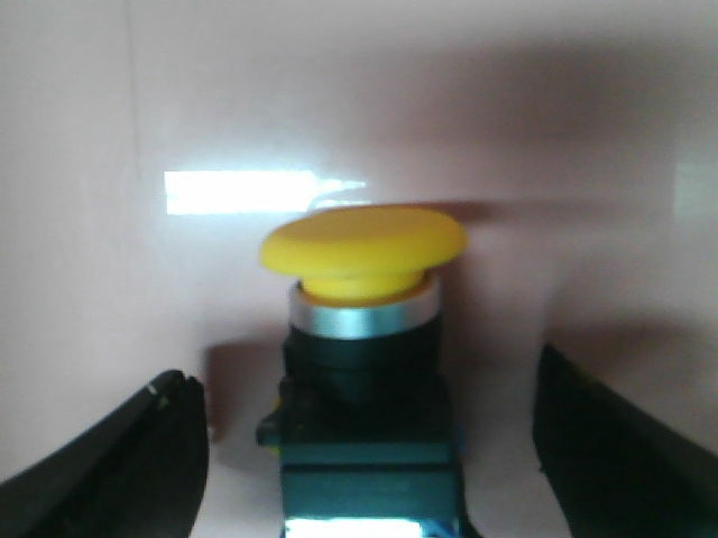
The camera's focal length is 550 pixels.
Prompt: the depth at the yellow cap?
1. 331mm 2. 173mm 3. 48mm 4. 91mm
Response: 4

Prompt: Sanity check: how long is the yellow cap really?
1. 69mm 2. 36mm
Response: 2

